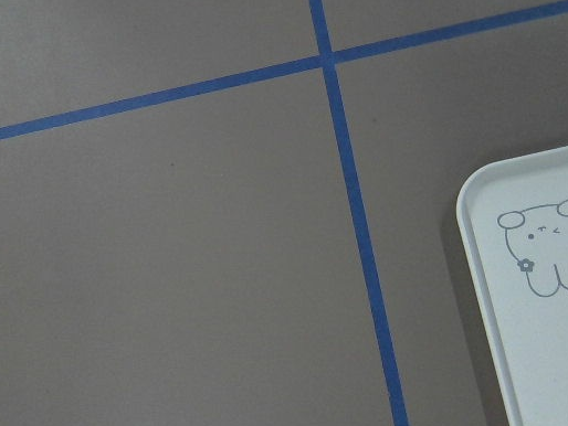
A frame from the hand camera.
How much distance separates the camera from the spot at pixel (214, 273)?
38.8 cm.
Roughly how far is the spot at pixel (214, 273) from the spot at pixel (405, 371) in the actual scene?
15.5 cm.
Quick one: depth of the spot at pixel (491, 77)?
39.0 cm.
Find the distance between the spot at pixel (549, 195) and the spot at pixel (491, 77).
9.6 cm.
What's the distance to the spot at pixel (549, 195) from the camera position?
37.4 cm.
Work out how far the spot at pixel (539, 166) is from the camera's viewpoint.
37.6 cm.
